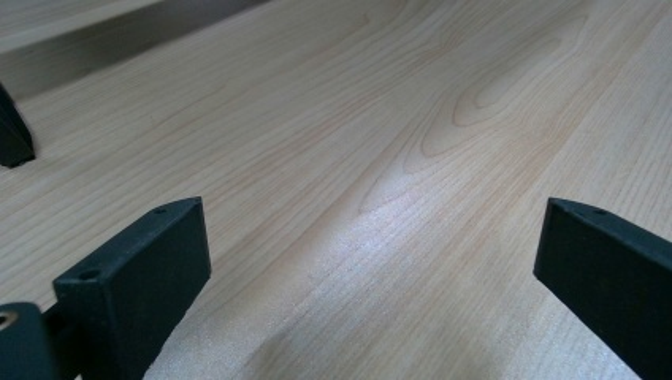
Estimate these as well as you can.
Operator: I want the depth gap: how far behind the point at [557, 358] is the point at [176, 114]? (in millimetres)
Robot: 92
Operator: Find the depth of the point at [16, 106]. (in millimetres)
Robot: 208
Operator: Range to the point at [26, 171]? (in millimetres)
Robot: 172
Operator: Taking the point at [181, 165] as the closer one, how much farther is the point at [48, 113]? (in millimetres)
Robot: 33
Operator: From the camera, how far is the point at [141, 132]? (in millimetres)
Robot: 190
